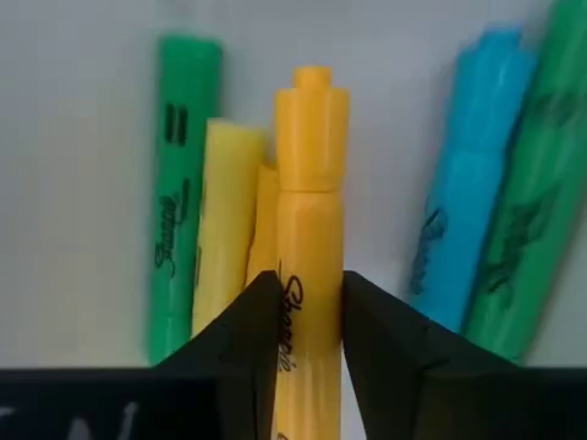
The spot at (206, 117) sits 12.4 cm from the camera.
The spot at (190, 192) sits 12.9 cm from the camera.
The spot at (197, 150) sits 12.5 cm from the camera.
